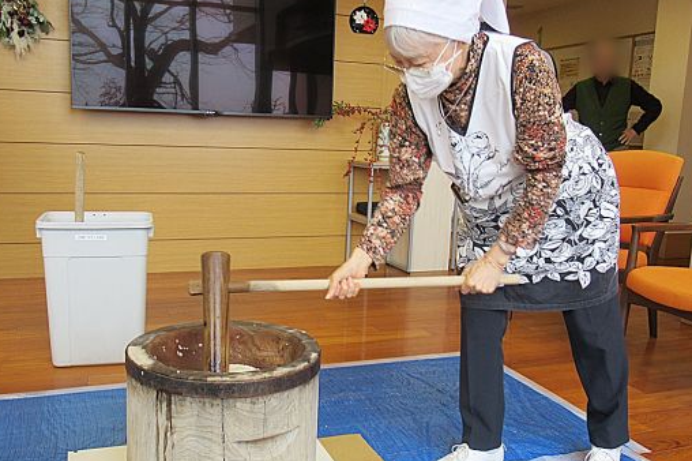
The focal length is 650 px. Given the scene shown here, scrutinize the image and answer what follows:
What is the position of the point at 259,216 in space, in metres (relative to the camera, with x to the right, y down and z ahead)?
(-0.54, -0.09, 4.06)

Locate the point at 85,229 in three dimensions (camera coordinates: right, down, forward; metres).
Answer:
(-0.91, 0.00, 2.28)

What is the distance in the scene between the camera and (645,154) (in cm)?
311

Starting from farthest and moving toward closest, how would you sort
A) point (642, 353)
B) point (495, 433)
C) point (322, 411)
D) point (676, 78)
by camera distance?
point (676, 78) > point (642, 353) > point (322, 411) > point (495, 433)

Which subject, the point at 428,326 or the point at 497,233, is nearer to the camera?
the point at 497,233

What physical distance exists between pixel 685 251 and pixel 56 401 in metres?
4.82

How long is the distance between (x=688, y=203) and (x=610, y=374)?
4.15 metres

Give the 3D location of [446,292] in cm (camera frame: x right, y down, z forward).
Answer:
(56, 34, 364)

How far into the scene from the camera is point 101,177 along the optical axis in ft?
12.1

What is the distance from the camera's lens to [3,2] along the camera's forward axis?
10.8ft

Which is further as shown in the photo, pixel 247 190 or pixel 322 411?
pixel 247 190

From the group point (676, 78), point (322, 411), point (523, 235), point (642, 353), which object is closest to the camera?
point (523, 235)

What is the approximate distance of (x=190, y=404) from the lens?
40.7 inches

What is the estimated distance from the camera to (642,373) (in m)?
2.55

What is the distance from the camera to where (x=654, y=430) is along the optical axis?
6.78 ft

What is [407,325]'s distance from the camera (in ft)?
9.91

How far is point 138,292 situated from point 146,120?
164 centimetres

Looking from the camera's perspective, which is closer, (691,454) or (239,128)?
(691,454)

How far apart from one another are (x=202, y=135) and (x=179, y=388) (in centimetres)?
300

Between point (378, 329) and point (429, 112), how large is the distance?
1607mm

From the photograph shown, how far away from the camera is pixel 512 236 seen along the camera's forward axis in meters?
1.43

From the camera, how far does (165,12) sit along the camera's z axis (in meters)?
3.57

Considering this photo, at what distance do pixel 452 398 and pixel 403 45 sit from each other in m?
1.35
